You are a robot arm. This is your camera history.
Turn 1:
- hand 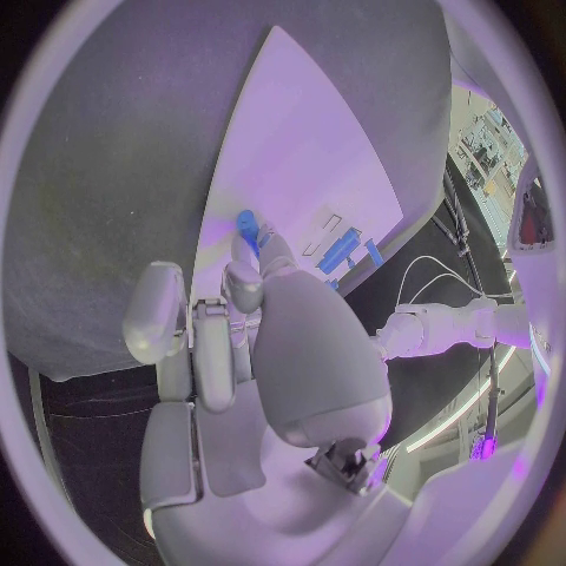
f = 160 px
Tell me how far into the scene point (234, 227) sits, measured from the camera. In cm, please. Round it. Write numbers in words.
Twelve centimetres
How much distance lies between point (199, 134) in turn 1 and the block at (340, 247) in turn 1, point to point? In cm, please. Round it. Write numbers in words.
Seventeen centimetres
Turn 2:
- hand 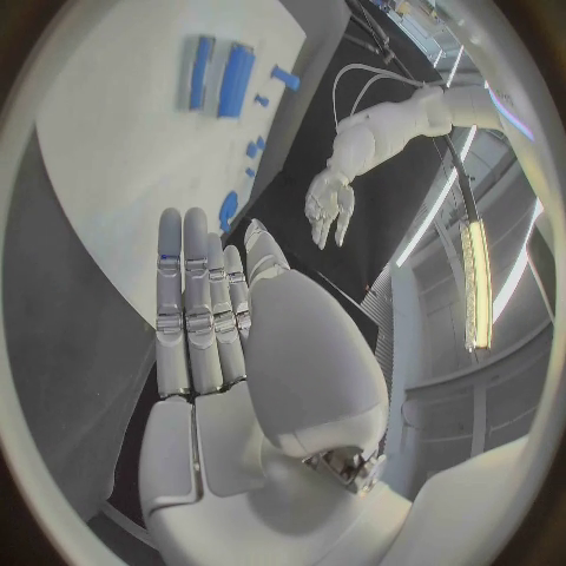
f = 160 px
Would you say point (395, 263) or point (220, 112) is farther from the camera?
Point (395, 263)
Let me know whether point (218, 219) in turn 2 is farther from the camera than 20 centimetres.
Yep
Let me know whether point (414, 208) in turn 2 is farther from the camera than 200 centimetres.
Nope
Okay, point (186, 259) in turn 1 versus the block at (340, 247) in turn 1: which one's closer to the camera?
Point (186, 259) in turn 1
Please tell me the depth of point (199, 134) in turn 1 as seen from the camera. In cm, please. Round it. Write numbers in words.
Six centimetres
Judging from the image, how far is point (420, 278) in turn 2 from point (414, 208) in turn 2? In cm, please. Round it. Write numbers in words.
Two hundred thirty-two centimetres
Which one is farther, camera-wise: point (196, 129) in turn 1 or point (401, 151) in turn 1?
Point (401, 151) in turn 1
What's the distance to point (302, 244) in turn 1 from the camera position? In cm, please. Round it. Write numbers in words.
Seventeen centimetres
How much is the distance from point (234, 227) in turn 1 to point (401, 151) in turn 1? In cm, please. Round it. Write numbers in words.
Nineteen centimetres
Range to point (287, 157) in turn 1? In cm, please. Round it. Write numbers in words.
Nine centimetres
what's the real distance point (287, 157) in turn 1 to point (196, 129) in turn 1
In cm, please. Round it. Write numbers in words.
Six centimetres
